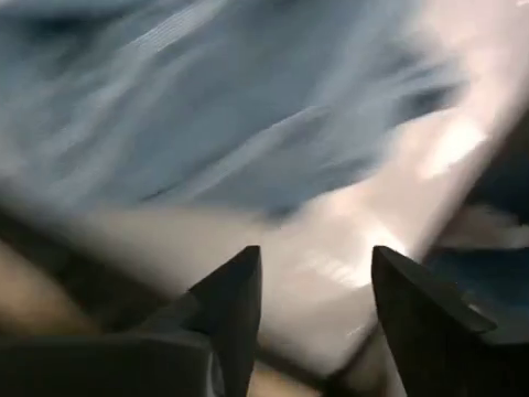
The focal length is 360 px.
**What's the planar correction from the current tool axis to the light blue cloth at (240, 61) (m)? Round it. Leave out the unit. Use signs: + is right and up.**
[-0.04, 0.06]

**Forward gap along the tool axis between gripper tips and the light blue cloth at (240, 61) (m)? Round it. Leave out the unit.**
0.13

